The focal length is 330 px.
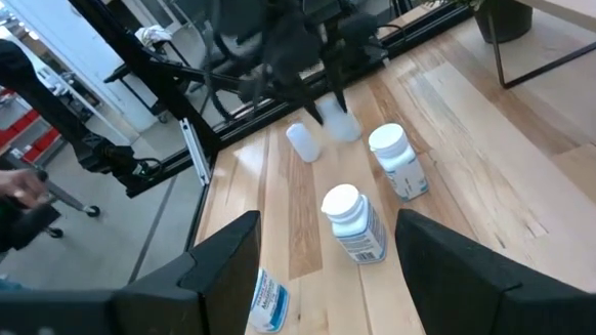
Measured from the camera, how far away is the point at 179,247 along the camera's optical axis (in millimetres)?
587

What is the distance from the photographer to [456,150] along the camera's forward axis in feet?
1.361

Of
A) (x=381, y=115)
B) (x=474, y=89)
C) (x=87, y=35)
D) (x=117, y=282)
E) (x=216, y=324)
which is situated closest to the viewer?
(x=216, y=324)

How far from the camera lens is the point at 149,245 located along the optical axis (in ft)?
8.157

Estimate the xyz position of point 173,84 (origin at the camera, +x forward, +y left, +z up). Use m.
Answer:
(0.690, 0.259, 0.173)

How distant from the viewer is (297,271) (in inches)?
16.15

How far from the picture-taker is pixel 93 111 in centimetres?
404.6

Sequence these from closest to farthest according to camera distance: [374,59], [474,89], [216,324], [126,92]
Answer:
[216,324] → [474,89] → [374,59] → [126,92]

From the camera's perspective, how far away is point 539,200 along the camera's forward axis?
316 mm

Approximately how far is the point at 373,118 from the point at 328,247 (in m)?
0.248

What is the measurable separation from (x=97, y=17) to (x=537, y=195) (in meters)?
0.714

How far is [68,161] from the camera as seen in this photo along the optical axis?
519.7cm

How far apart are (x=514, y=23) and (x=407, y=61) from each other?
0.184m

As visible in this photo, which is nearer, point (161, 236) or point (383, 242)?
point (383, 242)

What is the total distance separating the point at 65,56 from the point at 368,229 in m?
4.456

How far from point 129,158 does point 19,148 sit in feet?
16.405

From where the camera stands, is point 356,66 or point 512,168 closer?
point 512,168

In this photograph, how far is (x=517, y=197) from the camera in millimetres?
330

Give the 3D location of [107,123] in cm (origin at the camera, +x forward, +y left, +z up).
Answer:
(414.0, 239.9, 55.2)

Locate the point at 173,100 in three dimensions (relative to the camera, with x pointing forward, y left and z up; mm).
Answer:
(707, 266, 142)

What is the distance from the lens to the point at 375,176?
45.7 centimetres

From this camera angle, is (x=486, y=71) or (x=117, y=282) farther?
(x=117, y=282)

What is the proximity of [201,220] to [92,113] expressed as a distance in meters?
4.231
